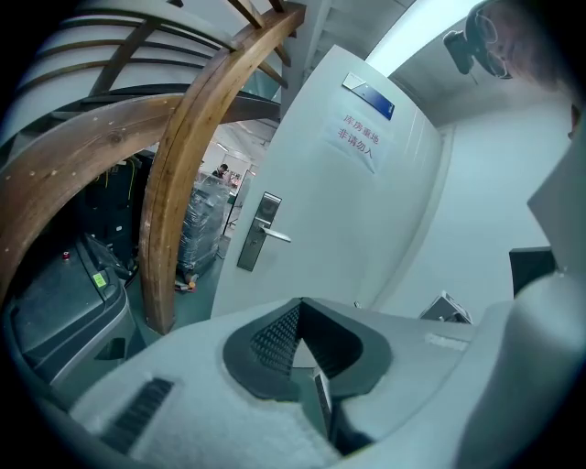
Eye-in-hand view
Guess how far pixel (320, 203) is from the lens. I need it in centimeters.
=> 53.7 centimeters
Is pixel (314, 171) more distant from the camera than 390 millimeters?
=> Yes
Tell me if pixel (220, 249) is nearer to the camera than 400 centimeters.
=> Yes
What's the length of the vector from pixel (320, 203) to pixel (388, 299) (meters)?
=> 0.679 meters
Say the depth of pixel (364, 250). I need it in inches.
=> 24.5 inches
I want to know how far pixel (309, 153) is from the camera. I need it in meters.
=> 0.482 meters
